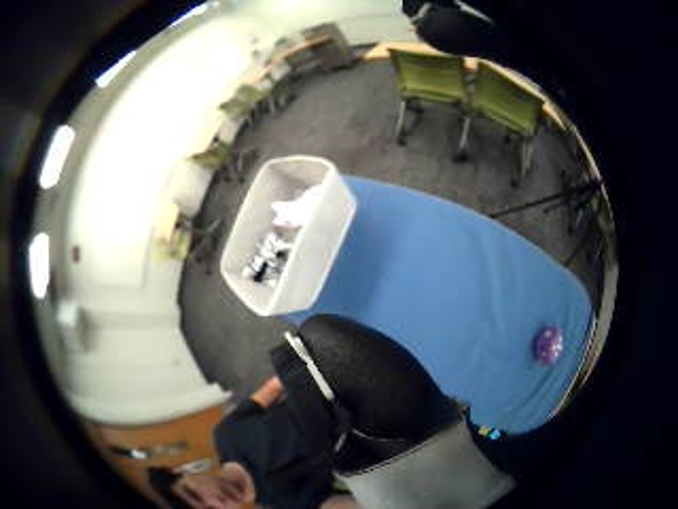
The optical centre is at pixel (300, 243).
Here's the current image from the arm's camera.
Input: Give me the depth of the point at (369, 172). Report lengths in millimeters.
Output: 1250 mm
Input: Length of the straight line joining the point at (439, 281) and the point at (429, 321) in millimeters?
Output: 93 mm
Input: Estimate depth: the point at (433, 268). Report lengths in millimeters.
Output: 307 mm
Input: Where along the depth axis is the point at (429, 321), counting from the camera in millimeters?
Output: 284 mm
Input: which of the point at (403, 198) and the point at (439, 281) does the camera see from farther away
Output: the point at (403, 198)
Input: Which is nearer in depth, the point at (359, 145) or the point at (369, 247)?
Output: the point at (369, 247)
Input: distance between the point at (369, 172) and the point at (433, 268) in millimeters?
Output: 1177 mm
